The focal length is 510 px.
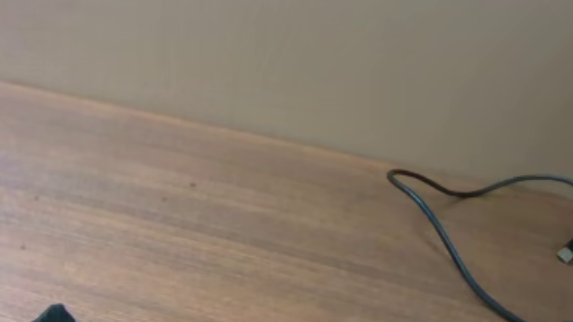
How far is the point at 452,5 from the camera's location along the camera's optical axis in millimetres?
540

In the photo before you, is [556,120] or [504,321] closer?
[504,321]

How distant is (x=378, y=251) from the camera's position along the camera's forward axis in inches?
17.69

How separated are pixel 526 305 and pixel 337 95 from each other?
317mm

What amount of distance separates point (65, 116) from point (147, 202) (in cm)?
23.2

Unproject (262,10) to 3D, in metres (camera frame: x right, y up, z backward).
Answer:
(-0.026, 0.175, -0.597)

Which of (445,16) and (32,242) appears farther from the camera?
(445,16)

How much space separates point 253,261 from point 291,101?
0.264m

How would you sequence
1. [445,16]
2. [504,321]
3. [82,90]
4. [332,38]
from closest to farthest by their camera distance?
[504,321], [445,16], [332,38], [82,90]

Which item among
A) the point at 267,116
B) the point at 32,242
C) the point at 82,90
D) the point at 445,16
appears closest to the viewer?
the point at 32,242

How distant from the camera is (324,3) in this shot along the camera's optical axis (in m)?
0.576

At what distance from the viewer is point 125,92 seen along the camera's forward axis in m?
0.687

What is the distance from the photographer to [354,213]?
50.4 centimetres

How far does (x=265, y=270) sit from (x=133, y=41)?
0.383 metres

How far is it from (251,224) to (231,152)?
0.501 feet

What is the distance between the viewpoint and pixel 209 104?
663 mm

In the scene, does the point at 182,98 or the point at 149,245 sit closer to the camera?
the point at 149,245

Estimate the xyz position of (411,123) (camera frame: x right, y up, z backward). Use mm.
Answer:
(150, 44, -604)

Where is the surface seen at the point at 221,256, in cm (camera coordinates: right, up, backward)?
(-5.2, -7.8, -42.3)

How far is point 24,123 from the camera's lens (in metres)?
0.605

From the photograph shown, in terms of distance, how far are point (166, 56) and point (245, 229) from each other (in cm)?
29.5

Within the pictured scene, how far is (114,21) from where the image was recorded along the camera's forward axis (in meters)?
0.651

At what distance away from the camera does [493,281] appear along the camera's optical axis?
0.427 m
